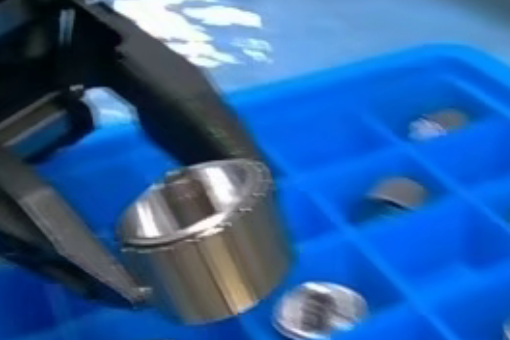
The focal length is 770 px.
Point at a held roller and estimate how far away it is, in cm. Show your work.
Position in the image: (205, 236)
Opposite edges: (130, 264), (281, 221)
Size in the image = √((281 − 130)² + (264 − 221)²) = 157 px
Real size ≈ 3.2 cm
Distance = focal length × real size ÷ size in the image = 770 × 3.2 ÷ 157 = 15.7 cm
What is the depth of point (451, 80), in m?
0.384
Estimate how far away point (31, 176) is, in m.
0.172
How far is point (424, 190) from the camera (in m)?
0.331
